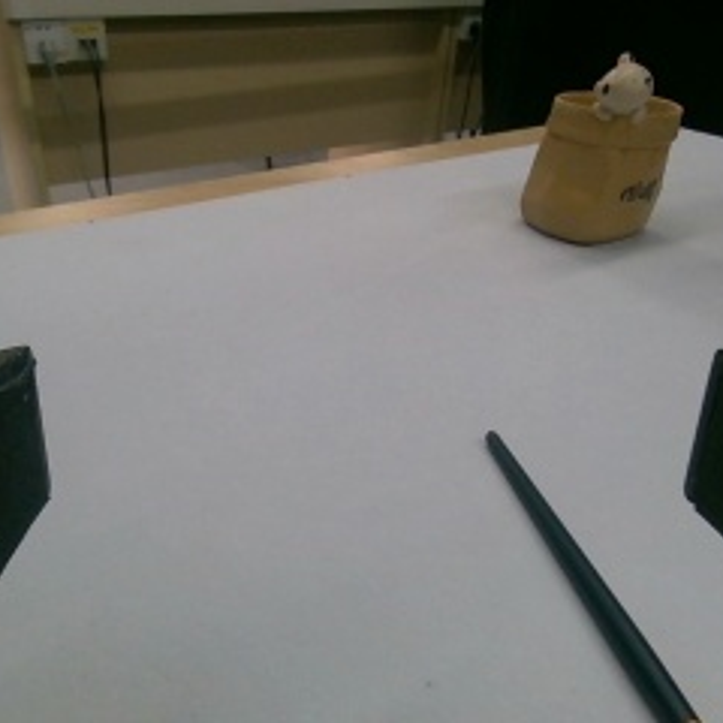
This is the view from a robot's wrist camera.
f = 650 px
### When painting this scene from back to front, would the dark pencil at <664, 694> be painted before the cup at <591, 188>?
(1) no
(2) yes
1

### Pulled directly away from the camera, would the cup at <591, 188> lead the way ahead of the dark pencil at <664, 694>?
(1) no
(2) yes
2

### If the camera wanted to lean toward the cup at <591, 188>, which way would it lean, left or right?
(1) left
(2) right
2

